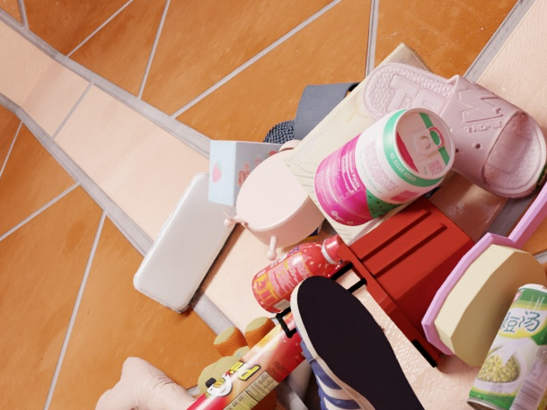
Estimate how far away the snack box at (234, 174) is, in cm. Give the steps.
Edges: (209, 145), (281, 145)
Physical size ≈ 10.5 cm
Size in the image = 281 - 209 = 72 px
Focal length ≈ 820 px
Depth = focal length * physical size / size in the image = 820 * 10.5 / 72 = 119.6 cm
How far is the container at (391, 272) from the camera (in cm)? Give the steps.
Edges: (328, 268), (440, 363)
Physical size ≈ 15.5 cm
Size in the image = sqrt((440 - 328)^2 + (363 - 268)^2) = 147 px
Depth = focal length * physical size / size in the image = 820 * 15.5 / 147 = 86.5 cm
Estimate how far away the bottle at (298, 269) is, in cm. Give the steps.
Edges: (256, 301), (343, 241)
Physical size ≈ 13.5 cm
Size in the image = sqrt((343 - 256)^2 + (301 - 241)^2) = 106 px
Depth = focal length * physical size / size in the image = 820 * 13.5 / 106 = 104.4 cm
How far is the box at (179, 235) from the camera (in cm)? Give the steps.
Edges: (207, 173), (138, 291)
Physical size ≈ 21.1 cm
Size in the image = sqrt((207 - 138)^2 + (291 - 173)^2) = 137 px
Depth = focal length * physical size / size in the image = 820 * 21.1 / 137 = 126.3 cm
